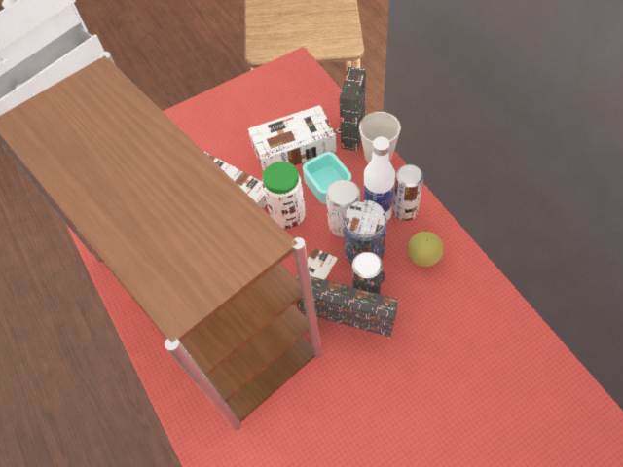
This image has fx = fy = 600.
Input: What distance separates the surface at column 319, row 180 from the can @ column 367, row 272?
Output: 33cm
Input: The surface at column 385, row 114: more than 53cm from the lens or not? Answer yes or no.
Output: Yes
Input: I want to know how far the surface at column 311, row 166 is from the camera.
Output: 130cm
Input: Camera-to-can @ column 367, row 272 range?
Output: 104cm
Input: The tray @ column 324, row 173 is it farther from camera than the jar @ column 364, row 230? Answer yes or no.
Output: Yes
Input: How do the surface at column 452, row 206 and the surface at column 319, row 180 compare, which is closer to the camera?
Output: The surface at column 319, row 180
